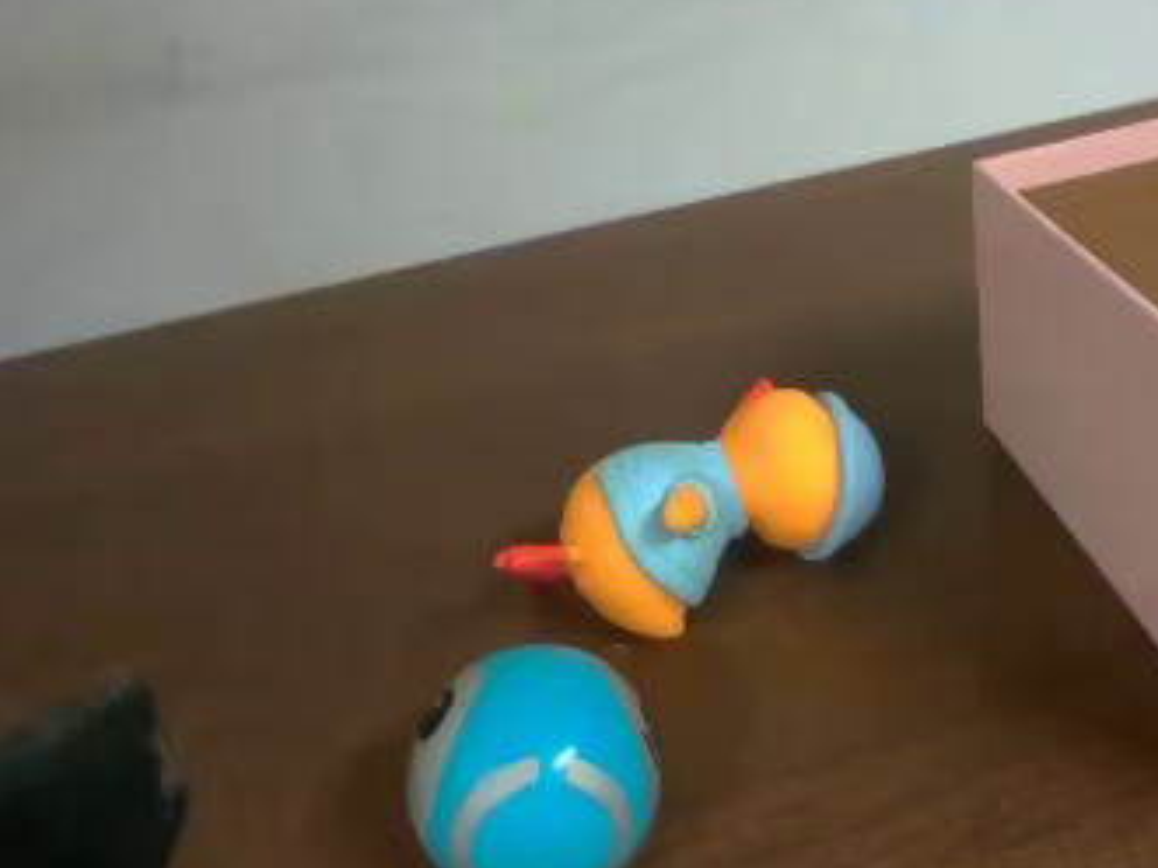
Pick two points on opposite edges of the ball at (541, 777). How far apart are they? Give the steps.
Real size ≈ 5.8 cm
Edge pixels: (407, 777), (659, 777)
Apparent size = 659 − 407 = 252 px
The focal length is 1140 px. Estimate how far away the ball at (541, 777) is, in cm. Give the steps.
Depth = focal length × real size / apparent size = 1140 × 5.8 / 252 = 26.2 cm
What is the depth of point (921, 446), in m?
0.412
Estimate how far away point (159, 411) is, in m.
0.528
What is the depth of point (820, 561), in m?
0.369
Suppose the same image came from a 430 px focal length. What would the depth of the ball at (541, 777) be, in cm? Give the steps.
Depth = focal length × real size / apparent size = 430 × 5.8 / 252 = 9.9 cm
